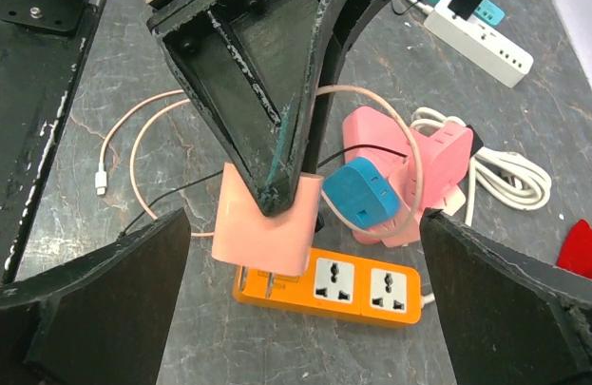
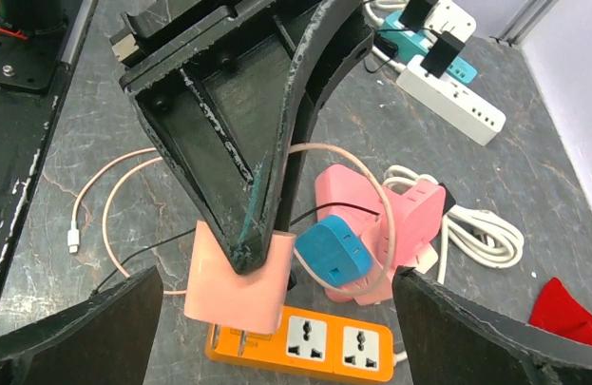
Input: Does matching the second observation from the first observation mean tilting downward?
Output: No.
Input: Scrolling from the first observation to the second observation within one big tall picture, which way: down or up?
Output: Up.
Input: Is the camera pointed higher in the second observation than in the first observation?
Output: Yes.
